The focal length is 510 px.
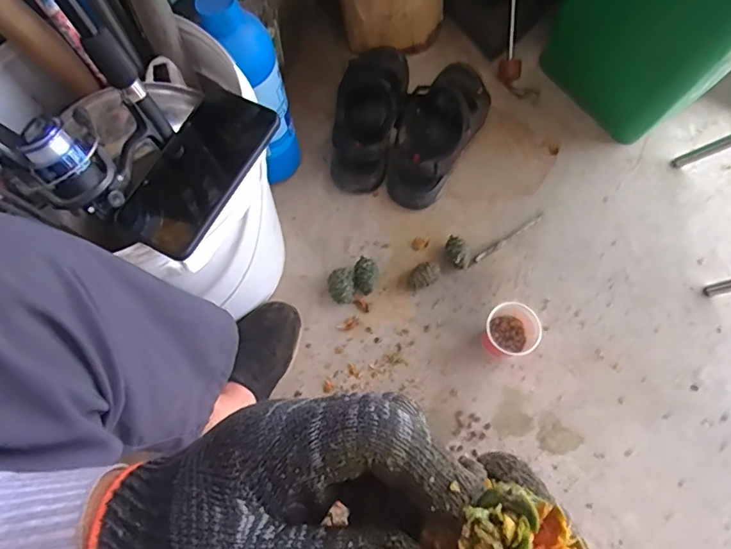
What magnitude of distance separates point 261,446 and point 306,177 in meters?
0.711

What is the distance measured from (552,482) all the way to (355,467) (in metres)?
0.619

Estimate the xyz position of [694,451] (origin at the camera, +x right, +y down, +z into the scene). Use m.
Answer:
(0.454, 0.243, 0.706)

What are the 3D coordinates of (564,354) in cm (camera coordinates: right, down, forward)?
(29.3, 11.9, 75.5)

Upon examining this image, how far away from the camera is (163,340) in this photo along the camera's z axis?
1.340ft

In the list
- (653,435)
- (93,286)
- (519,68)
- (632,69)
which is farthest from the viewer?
(519,68)

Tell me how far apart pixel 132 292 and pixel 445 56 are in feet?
2.536

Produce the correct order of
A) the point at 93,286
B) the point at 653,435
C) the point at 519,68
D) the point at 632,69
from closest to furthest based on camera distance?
the point at 93,286 → the point at 653,435 → the point at 632,69 → the point at 519,68

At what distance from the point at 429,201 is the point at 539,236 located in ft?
0.601

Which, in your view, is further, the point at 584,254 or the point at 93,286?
the point at 584,254

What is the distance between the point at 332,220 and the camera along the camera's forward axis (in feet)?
2.711

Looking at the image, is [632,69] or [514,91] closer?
[632,69]

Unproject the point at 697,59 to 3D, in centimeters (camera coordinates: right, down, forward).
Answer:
(45.6, -29.6, 70.4)

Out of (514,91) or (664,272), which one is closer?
(664,272)

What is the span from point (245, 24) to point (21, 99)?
0.842 feet

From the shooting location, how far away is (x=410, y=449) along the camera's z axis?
17.1 cm

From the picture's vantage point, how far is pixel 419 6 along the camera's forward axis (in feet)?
2.825

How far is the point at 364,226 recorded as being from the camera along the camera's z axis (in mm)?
822

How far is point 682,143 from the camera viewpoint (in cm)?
89.1

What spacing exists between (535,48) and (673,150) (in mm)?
305

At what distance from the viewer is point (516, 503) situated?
0.547 ft

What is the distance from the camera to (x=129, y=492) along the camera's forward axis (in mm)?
203

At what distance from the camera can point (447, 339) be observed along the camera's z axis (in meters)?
0.764
